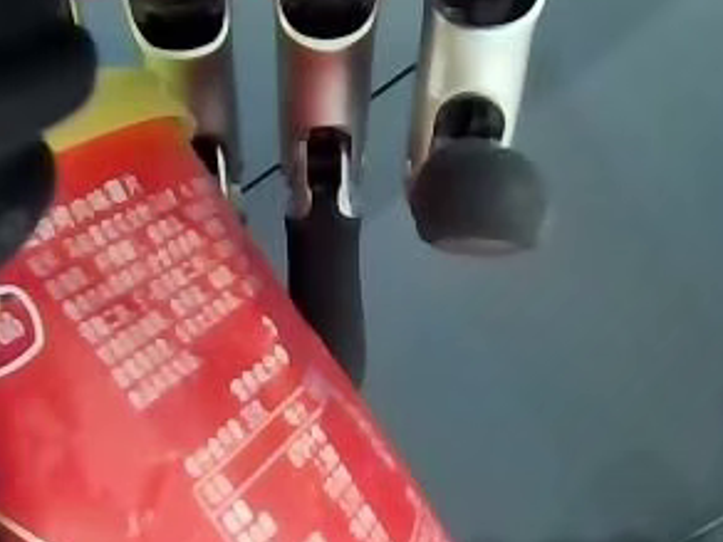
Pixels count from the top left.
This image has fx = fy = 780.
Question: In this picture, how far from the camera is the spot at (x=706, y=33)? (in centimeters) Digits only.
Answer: 29.3

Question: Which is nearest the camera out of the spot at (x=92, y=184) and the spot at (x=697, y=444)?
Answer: spot at (x=92, y=184)

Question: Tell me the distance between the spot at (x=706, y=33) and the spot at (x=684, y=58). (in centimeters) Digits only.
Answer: 1.1

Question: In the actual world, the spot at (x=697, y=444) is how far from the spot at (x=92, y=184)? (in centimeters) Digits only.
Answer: 27.8

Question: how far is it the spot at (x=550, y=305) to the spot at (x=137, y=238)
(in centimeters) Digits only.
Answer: 23.3

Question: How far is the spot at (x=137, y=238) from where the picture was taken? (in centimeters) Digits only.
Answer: 9.3

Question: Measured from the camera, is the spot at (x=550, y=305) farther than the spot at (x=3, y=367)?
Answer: Yes

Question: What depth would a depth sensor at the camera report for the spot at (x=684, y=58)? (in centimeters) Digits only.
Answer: 29.4

